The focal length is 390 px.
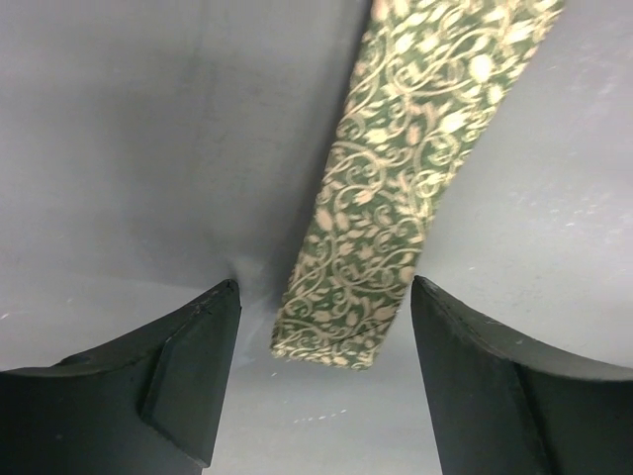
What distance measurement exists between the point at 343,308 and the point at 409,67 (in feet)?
0.260

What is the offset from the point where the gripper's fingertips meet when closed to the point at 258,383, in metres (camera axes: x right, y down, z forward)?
(-0.031, 0.049, 0.032)

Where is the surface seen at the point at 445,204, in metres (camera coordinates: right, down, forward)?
(0.042, -0.011, 0.130)

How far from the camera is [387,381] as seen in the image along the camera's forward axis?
0.186 m

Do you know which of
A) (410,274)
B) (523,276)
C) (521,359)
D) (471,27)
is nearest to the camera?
(521,359)

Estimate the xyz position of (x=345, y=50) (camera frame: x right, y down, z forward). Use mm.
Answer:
(6, -49, 101)

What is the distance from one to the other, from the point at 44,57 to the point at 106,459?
0.096 metres

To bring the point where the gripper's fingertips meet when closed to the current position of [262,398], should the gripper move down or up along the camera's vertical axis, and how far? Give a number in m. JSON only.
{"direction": "down", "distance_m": 0.059}

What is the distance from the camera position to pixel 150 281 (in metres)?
0.142

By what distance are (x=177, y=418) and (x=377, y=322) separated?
7.4 cm

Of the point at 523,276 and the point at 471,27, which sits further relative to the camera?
the point at 523,276

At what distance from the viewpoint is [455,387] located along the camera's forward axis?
0.320 feet

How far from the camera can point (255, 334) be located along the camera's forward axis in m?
0.162

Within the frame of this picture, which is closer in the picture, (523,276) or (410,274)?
(410,274)

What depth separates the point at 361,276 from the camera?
5.13 inches

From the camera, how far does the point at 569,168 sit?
126mm

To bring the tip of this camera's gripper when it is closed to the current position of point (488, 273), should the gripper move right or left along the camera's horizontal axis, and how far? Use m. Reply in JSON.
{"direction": "right", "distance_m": 0.064}

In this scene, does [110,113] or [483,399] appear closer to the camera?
[483,399]

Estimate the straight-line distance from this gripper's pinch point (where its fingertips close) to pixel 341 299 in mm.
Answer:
16

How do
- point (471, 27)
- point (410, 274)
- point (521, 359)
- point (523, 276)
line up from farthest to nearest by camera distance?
point (523, 276) → point (410, 274) → point (471, 27) → point (521, 359)

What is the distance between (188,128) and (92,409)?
7.8cm

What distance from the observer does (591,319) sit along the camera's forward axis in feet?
0.556

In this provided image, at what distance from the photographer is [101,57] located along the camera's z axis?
9.9 centimetres

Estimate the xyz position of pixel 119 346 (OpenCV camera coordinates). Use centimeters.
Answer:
(-4.4, 2.4, 8.3)

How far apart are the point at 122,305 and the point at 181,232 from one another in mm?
44

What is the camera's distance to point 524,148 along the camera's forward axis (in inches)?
4.75

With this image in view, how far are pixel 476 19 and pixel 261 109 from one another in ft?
0.194
